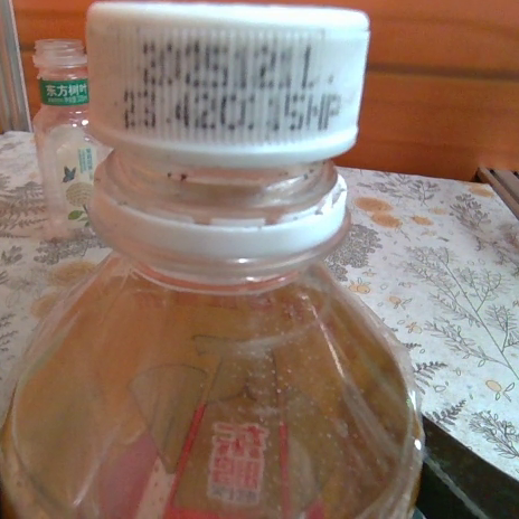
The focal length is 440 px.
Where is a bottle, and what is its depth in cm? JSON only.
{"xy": [69, 154], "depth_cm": 34.9}
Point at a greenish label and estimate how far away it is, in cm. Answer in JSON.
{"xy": [57, 93], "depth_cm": 33.5}
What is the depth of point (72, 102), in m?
0.341
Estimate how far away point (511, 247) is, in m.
0.404
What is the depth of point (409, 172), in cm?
62.3
